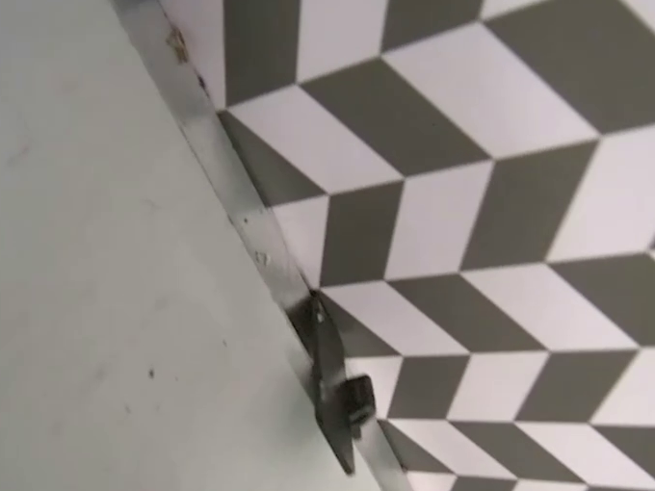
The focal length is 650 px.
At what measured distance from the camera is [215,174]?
0.167 metres

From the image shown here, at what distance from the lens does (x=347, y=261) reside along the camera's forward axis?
0.597 ft

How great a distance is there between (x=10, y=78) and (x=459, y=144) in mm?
91

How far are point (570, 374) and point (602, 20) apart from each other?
0.290 ft

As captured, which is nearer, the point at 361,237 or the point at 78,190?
the point at 78,190

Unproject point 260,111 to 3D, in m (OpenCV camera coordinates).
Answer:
(-0.016, -0.030, 0.163)

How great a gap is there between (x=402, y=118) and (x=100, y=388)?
0.280ft

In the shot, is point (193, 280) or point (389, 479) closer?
point (193, 280)

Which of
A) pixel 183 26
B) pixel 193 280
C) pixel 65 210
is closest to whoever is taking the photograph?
pixel 65 210

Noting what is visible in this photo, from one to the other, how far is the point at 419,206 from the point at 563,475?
3.86 inches

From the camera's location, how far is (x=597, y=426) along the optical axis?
0.184m

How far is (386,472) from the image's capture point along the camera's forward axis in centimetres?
21.7

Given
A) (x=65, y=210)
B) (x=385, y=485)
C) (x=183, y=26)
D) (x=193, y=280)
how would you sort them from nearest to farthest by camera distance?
1. (x=65, y=210)
2. (x=193, y=280)
3. (x=183, y=26)
4. (x=385, y=485)

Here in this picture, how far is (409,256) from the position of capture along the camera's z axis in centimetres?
17.3

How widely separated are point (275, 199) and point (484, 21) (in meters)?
0.070

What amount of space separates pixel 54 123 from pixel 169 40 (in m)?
0.055

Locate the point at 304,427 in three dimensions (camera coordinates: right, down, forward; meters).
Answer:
(-0.006, 0.045, 0.162)

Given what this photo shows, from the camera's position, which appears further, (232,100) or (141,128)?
(232,100)

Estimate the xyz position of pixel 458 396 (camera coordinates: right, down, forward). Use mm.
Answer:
(40, 44, 197)

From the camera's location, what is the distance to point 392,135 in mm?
153

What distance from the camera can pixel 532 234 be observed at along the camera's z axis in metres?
0.155

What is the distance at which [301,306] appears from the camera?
18.8 centimetres

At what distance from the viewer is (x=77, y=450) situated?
10.5 cm
